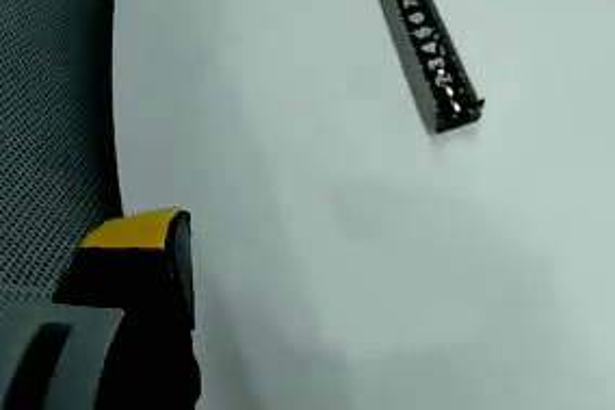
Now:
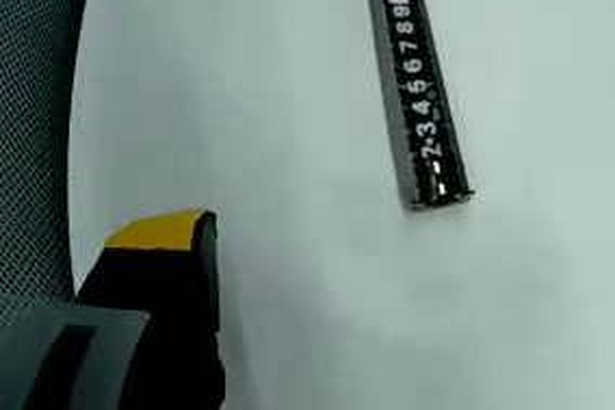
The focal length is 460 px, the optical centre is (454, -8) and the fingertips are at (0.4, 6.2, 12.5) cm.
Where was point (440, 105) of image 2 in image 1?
[454, 62]
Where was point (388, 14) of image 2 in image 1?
out of view
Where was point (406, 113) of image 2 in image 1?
[427, 75]
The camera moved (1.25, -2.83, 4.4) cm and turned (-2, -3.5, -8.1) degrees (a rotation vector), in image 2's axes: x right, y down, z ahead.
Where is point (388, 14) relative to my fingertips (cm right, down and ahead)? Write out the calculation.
Match in image 1: out of view, so can't triangulate
Depth ≈ 21.5 cm
Right of the camera = (x - centre x) × depth / focal length = (388 - 454) × 21.5 / 460 = -3.1 cm
Down from the camera = (y - centre y) × depth / focal length = (14 - (-8)) × 21.5 / 460 = 1.0 cm
Offset = (right, down, depth) - fingertips = (-3.1, 1.0, 21.5) - (0.4, 6.2, 12.5) = (-3.5, -5.2, 9.0) cm
Would the fingertips close on that exact spot? no
